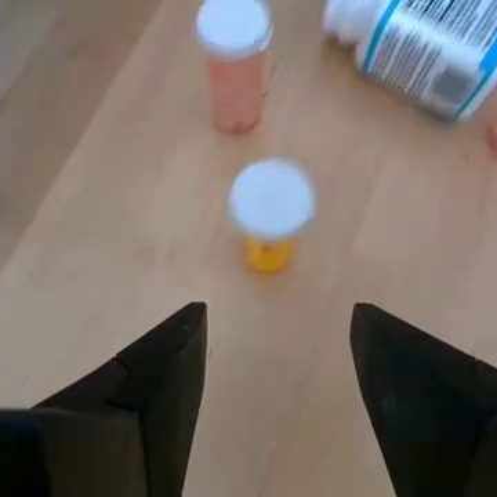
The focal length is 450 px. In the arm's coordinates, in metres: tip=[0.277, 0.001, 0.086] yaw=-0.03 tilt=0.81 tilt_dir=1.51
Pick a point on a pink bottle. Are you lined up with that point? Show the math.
Pink bottle: pixel (234, 61)
Where the gripper would land if lowered straight down: (254, 387)
Gap right in the picture: about -0.011 m
Gap up in the picture: about 0.104 m
Picture right, in the arm's axes = (cos(yaw), sin(yaw)) = (cos(-0.03), sin(-0.03)) = (1.000, -0.030)
Picture up, in the arm's axes = (-sin(yaw), cos(yaw)) = (0.030, 1.000)
Move = gap right * picture right + gap up * picture up = -0.011 * (1.000, -0.030) + 0.104 * (0.030, 1.000) = (-0.008, 0.104) m
New position = tip + move = (0.277, 0.001) + (-0.008, 0.104) = (0.269, 0.105) m
Length of the move = sqrt((-0.008)^2 + 0.104^2) = 0.104 m
Lined up (within 0.02 m)? 0.104 >= 0.02, so no
